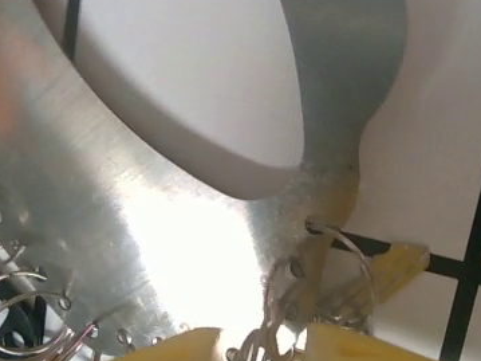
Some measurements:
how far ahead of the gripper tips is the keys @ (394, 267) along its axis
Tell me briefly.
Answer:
Something like 0.020 m.
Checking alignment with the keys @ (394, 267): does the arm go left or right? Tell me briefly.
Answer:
Should be right.
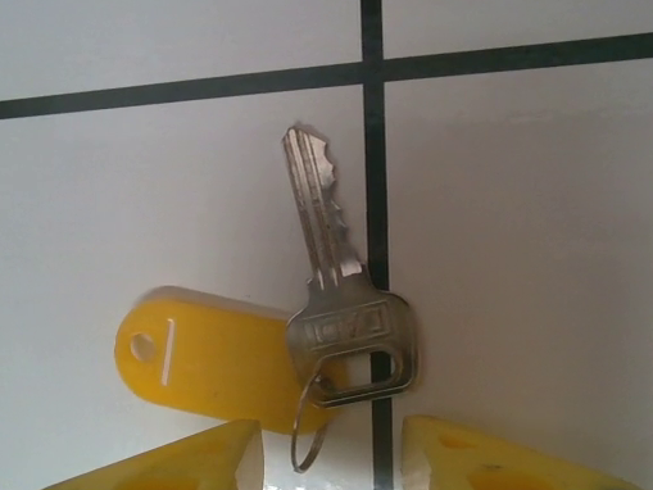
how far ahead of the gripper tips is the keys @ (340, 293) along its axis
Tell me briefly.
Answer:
Something like 0.016 m.
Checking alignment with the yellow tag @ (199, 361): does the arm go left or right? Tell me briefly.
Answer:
Should be left.
